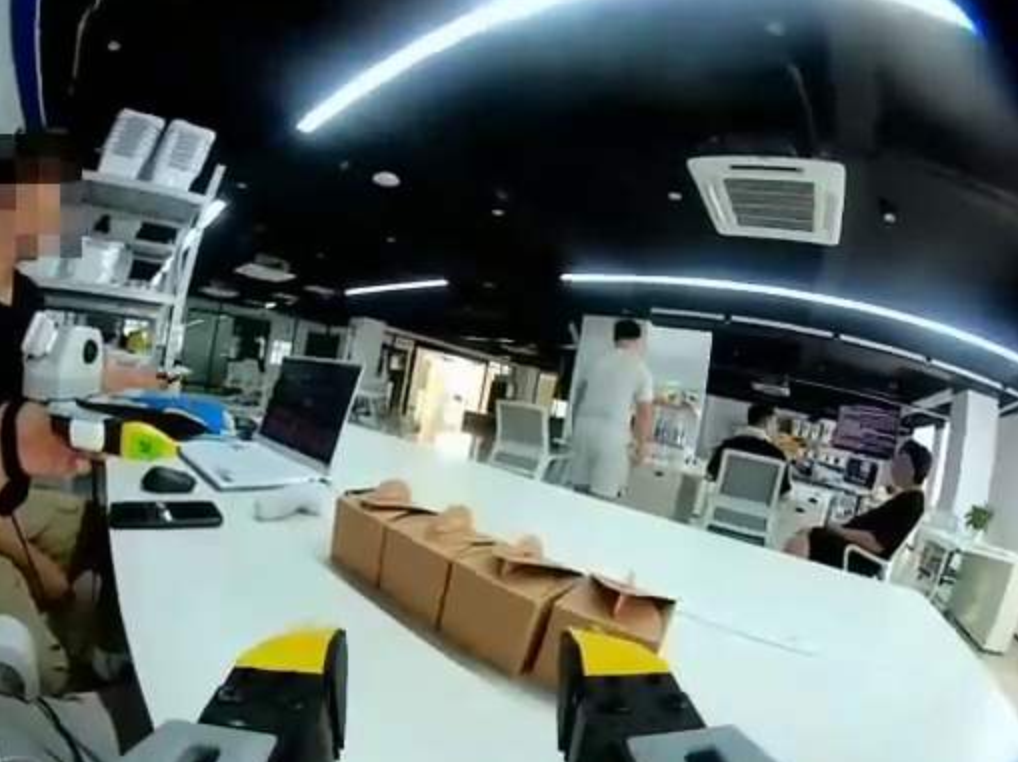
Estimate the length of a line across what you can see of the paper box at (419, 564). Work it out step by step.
Actual size ≈ 12.2 cm
Edges: (395, 600), (459, 508)
Size in pixels = √((459 - 395)² + (600 - 508)²) = 112 px
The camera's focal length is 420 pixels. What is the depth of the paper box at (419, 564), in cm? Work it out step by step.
Depth = focal length × actual size / size in pixels = 420 × 12.2 / 112 = 45.8 cm
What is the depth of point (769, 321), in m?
3.917
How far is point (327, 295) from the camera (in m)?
5.649
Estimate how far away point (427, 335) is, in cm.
539.0
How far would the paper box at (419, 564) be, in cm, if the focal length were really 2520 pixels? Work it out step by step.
Depth = focal length × actual size / size in pixels = 2520 × 12.2 / 112 = 274.5 cm
